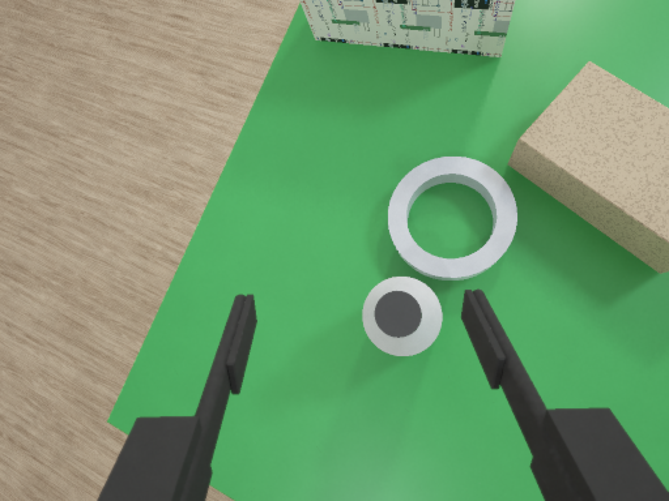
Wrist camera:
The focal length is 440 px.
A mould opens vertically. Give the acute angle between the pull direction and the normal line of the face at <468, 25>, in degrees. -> 90°
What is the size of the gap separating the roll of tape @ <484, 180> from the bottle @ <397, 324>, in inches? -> 0.5in
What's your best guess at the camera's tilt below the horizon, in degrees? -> 74°
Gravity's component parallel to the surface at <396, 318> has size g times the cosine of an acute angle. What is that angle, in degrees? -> 90°
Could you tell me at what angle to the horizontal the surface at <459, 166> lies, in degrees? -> 1°
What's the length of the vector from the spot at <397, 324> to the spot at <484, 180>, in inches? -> 6.7in
